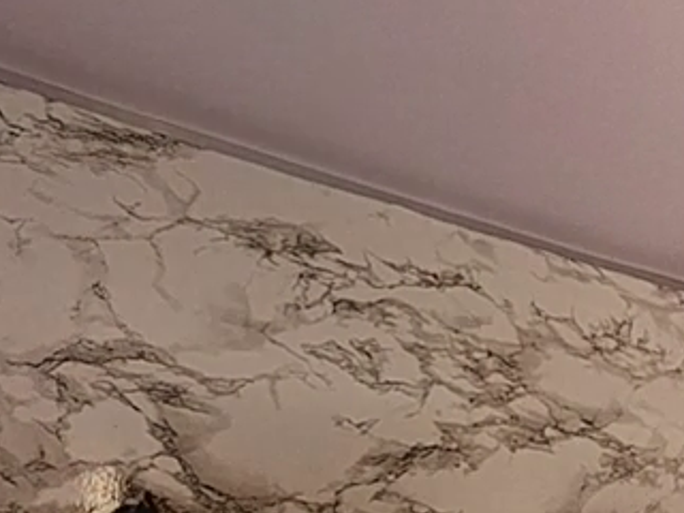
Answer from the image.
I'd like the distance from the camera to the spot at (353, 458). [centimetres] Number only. 47.8
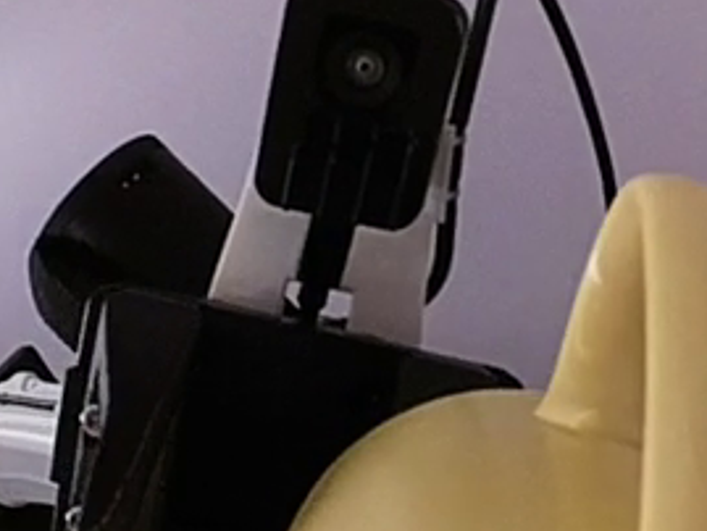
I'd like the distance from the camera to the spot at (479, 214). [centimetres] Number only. 74.3
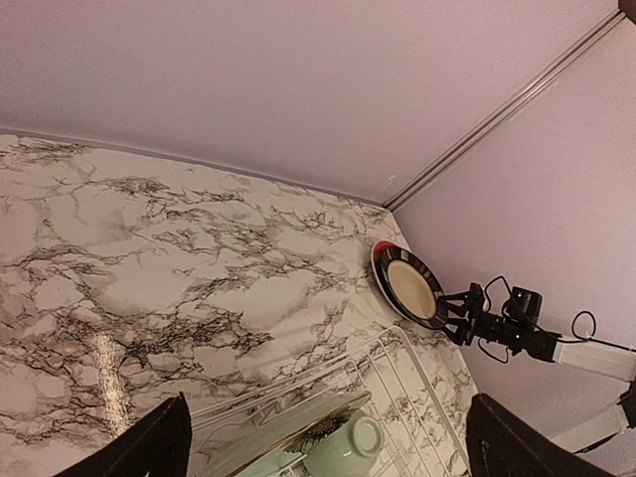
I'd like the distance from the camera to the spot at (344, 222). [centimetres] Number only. 76.8
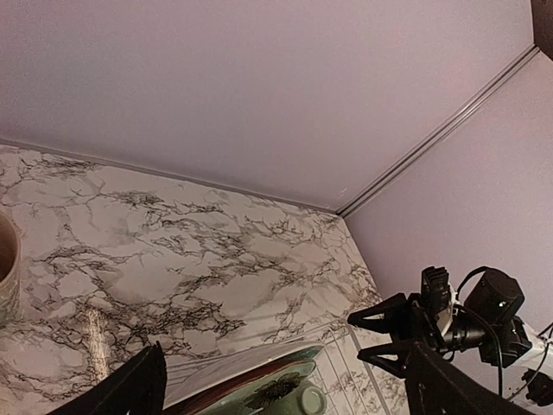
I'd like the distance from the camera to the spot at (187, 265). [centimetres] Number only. 48.3
